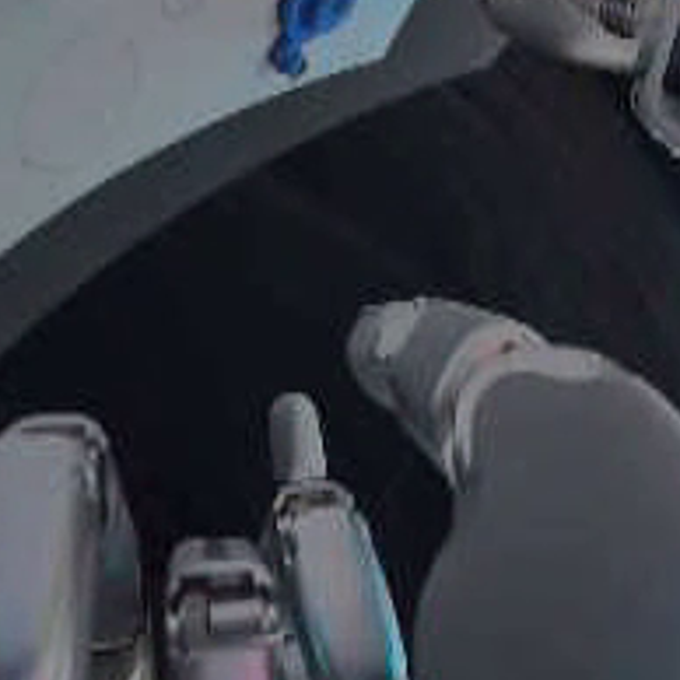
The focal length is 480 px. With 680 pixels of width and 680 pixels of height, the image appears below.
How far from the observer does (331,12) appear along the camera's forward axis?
0.279 m

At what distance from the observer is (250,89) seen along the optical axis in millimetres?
314

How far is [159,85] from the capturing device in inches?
9.45

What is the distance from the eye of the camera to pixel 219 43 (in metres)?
0.256

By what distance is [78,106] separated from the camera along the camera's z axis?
0.202m

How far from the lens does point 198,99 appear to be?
10.89 inches

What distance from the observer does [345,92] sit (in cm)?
45.8

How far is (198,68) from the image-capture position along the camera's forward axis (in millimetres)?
256

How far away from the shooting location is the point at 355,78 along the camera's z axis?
1.488ft

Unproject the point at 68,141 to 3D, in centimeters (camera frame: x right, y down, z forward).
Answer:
(-13.0, -8.1, 21.0)
